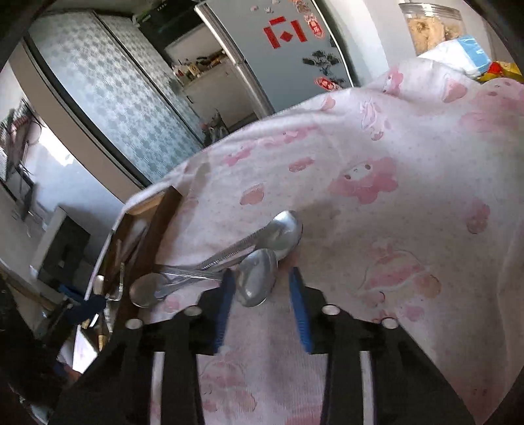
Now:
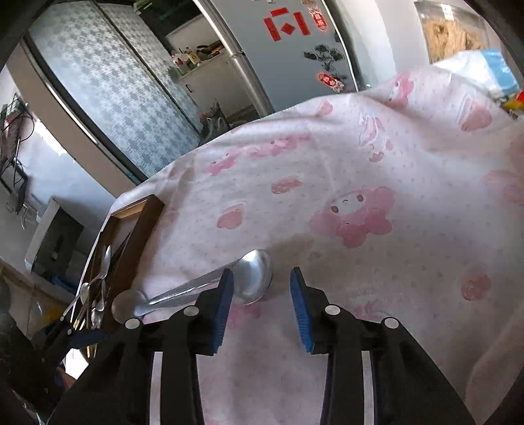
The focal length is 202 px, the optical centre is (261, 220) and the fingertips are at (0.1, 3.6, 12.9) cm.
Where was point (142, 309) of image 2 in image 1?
[163, 290]
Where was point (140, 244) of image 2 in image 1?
[159, 232]
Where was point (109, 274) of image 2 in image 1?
[127, 263]
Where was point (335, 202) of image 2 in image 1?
[347, 172]
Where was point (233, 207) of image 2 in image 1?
[254, 187]
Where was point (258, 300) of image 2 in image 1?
[290, 252]
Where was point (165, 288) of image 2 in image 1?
[189, 265]
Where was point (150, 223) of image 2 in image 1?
[168, 214]
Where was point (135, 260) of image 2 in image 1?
[154, 247]
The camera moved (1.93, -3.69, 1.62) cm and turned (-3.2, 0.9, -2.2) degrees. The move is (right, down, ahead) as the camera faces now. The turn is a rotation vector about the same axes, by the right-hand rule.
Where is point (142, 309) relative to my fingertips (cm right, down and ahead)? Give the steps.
Match in image 1: (163, 290)
Lens distortion: too large to triangulate
Estimated depth ≈ 18.1 cm
Right of the camera ≈ -13.4 cm
Down from the camera ≈ 10.0 cm
From the fingertips = (right, down, depth) - fingertips = (-13.4, 10.0, 18.1) - (0.1, 3.6, 12.9) = (-13.5, 6.4, 5.2) cm
Between the fingers? no
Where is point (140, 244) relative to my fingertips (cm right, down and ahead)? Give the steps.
Match in image 1: (159, 232)
Lens distortion: too large to triangulate
Estimated depth ≈ 24.3 cm
Right of the camera ≈ -16.8 cm
Down from the camera ≈ 3.4 cm
From the fingertips = (right, down, depth) - fingertips = (-16.8, 3.4, 24.3) - (0.1, 3.6, 12.9) = (-16.9, -0.2, 11.4) cm
Between the fingers? no
